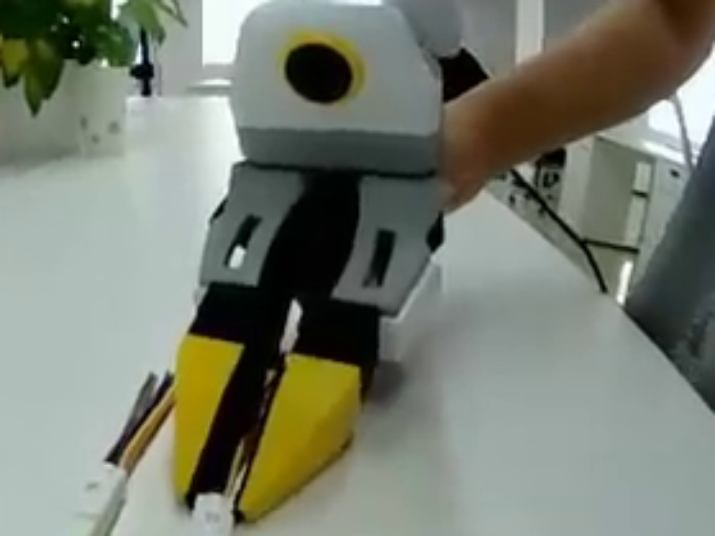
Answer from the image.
[request] how far is the point at x=354, y=278 from the point at x=618, y=483 in real life
Report lengths in millimetres.
[reply] 120 mm.
[request] depth of the point at x=618, y=483
Report lengths in millimetres.
[reply] 165 mm.
[request] which is nearer, the point at x=436, y=450 or the point at x=552, y=29
[reply] The point at x=436, y=450.
[request] Which of these is closer to the viewer: the point at x=354, y=278 or the point at x=565, y=6?
[reply] The point at x=354, y=278.
[request] What's the length of the vector from the point at x=436, y=450 to the point at x=96, y=178? Report lengths in millimetres.
[reply] 466 mm.
